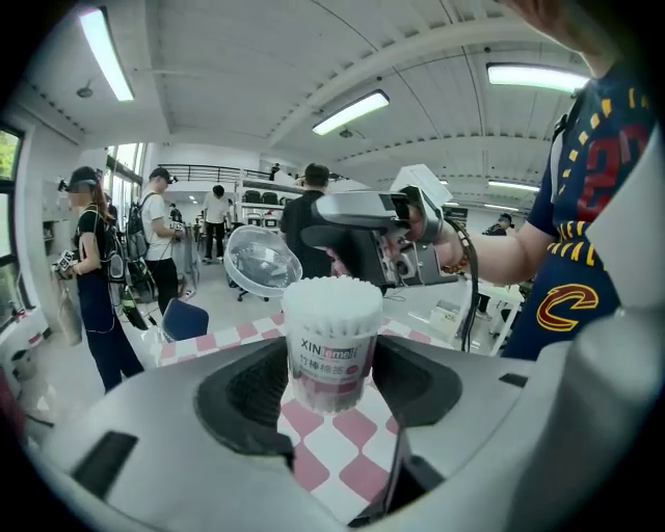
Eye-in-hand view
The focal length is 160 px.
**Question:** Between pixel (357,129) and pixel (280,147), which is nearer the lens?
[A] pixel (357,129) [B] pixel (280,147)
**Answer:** A

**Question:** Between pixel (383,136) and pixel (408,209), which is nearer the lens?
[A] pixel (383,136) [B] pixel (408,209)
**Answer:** B

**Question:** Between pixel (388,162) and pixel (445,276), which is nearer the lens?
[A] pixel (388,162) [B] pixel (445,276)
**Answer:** B

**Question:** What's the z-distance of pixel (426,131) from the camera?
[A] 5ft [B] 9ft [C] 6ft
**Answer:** C

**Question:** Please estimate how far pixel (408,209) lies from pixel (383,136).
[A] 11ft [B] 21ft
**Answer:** A

